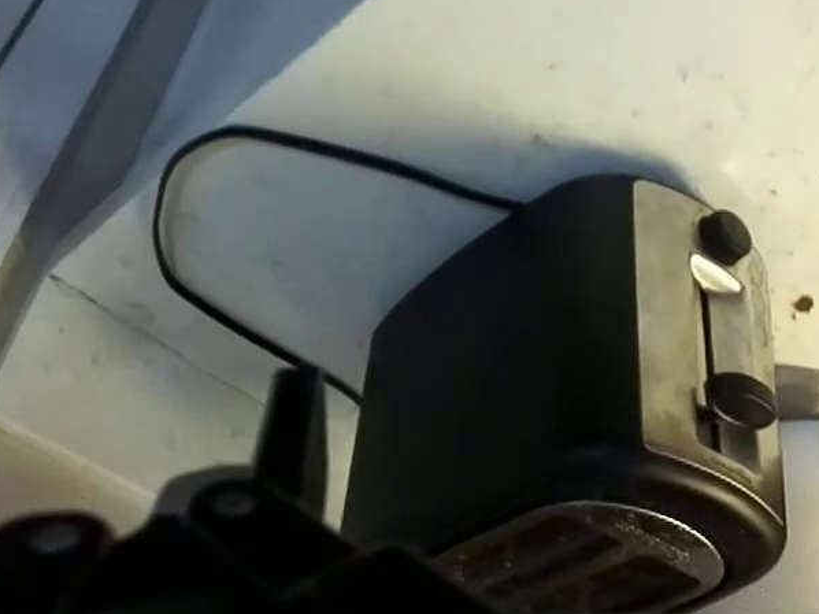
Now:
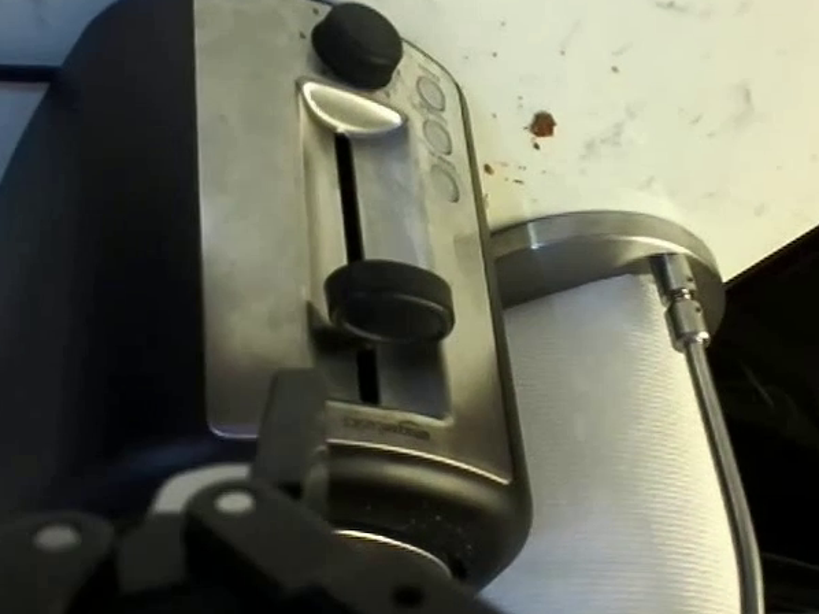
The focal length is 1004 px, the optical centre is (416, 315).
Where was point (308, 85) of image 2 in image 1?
[695, 256]
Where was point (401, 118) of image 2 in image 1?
[740, 287]
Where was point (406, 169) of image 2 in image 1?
[741, 319]
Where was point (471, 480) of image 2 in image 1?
[763, 515]
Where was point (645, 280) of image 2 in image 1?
out of view
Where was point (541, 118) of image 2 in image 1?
[804, 299]
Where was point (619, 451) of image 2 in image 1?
[802, 546]
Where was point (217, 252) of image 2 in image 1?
[647, 346]
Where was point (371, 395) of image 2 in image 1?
[714, 451]
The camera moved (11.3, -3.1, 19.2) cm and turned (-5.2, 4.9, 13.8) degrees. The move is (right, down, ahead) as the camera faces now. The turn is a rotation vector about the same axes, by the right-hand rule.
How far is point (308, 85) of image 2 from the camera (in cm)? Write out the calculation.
Match in image 1: (695, 256)
Lens distortion: small
Corrected for the turn = (695, 256) rotated by (5.2, -4.9, -13.8) degrees = (575, 112)
Parallax in x = 575 - 308 = 267 px
Pixels from centre = 575 - 416 = 159 px
Depth = (focal length · move right - pixels from centre · move ahead) / parallax = (1004 · 11.3 - 159 · 19.2) / 267 = (11345.2 - 3052.8) / 267 = 8292.4 / 267 = 31.1 cm
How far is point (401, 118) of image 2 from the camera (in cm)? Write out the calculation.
Match in image 1: (740, 287)
Lens distortion: small
Corrected for the turn = (740, 287) rotated by (5.2, -4.9, -13.8) degrees = (624, 132)
Parallax in x = 624 - 401 = 223 px
Pixels from centre = 624 - 416 = 208 px
Depth = (focal length · move right - pixels from centre · move ahead) / parallax = (1004 · 11.3 - 208 · 19.2) / 223 = (11345.2 - 3993.6) / 223 = 7351.6 / 223 = 33.0 cm
